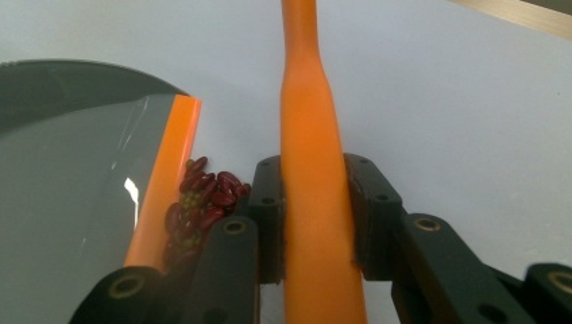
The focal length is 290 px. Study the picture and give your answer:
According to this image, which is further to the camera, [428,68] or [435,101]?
[428,68]

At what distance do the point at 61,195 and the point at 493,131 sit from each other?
0.272 m

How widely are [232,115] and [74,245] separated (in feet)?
0.372

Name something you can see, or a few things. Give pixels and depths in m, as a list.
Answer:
- beans (204, 196): 0.159 m
- orange lip (166, 180): 0.164 m
- clamped brush handle (310, 203): 0.088 m

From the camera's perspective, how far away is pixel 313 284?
0.075m

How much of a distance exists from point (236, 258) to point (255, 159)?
0.120 metres

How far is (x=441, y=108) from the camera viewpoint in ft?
0.687

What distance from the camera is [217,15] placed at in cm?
26.2

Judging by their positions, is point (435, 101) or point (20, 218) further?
point (435, 101)

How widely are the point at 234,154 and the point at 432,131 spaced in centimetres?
13.3

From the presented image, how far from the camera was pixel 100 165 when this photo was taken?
0.172 meters

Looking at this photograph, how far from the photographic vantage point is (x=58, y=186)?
0.535 feet

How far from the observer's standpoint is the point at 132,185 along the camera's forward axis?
165 millimetres

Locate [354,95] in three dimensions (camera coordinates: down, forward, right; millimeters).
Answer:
(-48, 213, 50)

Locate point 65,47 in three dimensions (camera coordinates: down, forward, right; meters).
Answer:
(-0.089, 0.229, -0.173)

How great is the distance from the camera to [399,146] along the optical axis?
189 mm

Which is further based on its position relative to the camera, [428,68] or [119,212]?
[428,68]

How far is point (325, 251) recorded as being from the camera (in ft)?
0.260
